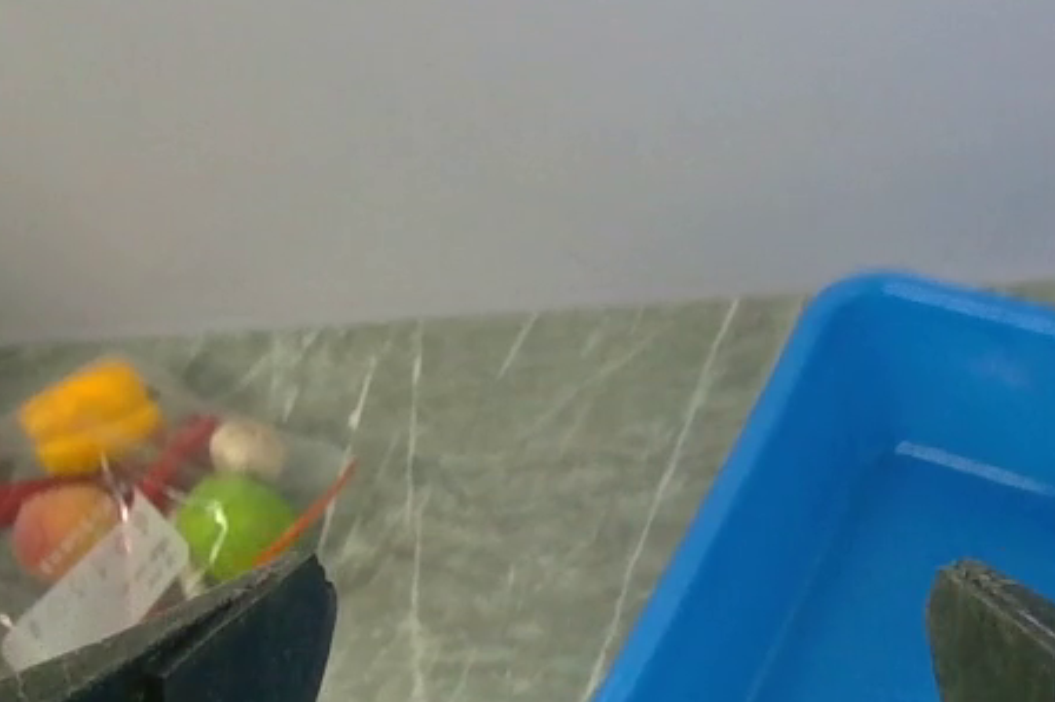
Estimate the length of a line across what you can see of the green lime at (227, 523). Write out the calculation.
Physical size: about 6.4 cm
Edges: (192, 559), (267, 484)
Apparent size = sqrt((267 - 192)^2 + (559 - 484)^2) = 106 px
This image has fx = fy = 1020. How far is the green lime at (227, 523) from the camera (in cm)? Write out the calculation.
Depth = focal length * physical size / apparent size = 1020 * 6.4 / 106 = 61.6 cm
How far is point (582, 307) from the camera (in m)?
0.76
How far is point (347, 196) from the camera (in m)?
0.69
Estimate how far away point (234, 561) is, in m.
0.64
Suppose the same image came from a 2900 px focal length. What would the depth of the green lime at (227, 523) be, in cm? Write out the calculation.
Depth = focal length * physical size / apparent size = 2900 * 6.4 / 106 = 175.1 cm
